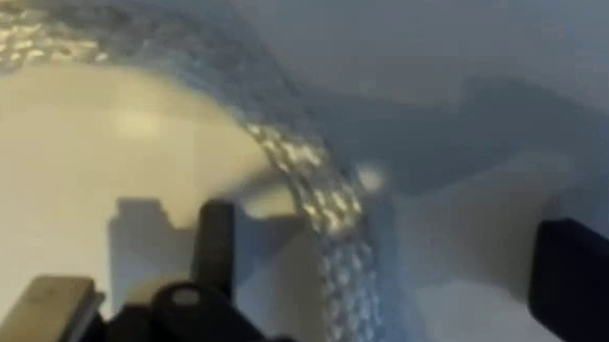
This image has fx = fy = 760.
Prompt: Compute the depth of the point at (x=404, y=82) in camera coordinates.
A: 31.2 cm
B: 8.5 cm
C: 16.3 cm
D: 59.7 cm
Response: C

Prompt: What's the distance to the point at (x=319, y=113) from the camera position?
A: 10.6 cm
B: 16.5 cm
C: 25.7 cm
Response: B

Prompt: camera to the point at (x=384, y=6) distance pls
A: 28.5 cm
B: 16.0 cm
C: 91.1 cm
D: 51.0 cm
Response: B

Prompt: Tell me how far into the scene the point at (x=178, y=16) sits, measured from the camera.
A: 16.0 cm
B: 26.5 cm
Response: A

